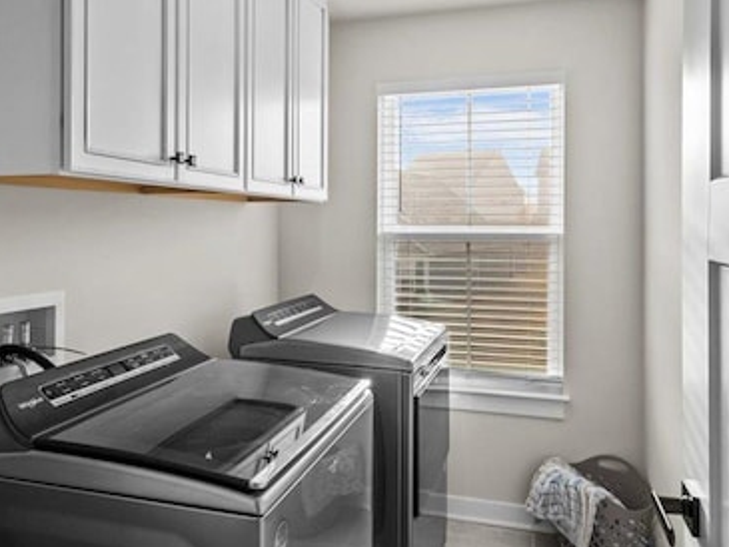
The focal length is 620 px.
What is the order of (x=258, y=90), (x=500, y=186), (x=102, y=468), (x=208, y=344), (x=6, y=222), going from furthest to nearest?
(x=500, y=186) → (x=208, y=344) → (x=258, y=90) → (x=6, y=222) → (x=102, y=468)

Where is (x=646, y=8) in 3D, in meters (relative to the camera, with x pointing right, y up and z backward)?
(1.20, 1.13, -2.55)

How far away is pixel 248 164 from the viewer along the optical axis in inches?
78.6

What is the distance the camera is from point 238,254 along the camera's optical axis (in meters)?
2.73

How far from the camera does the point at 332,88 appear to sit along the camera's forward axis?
10.2 ft

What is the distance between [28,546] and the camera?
119 centimetres

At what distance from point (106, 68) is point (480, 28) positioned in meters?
2.02

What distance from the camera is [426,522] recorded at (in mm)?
2313

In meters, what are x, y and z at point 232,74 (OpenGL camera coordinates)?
(-0.41, 0.62, -1.89)

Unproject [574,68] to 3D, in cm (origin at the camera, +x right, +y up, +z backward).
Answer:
(95, 93, -275)

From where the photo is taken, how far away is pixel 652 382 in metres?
2.57

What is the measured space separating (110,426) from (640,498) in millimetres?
2290

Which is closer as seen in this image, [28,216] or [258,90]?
[28,216]

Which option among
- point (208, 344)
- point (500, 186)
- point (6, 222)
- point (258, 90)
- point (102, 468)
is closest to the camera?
point (102, 468)

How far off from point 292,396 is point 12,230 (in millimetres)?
804

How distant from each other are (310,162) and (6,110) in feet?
4.48

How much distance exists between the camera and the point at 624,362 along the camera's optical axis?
2.80m

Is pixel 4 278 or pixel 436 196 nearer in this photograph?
pixel 4 278

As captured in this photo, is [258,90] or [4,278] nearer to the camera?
[4,278]

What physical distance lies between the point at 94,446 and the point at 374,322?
4.72 ft

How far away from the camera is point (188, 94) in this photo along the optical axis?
1656 mm

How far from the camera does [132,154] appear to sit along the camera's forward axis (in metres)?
1.44

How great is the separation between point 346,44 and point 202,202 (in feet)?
4.00
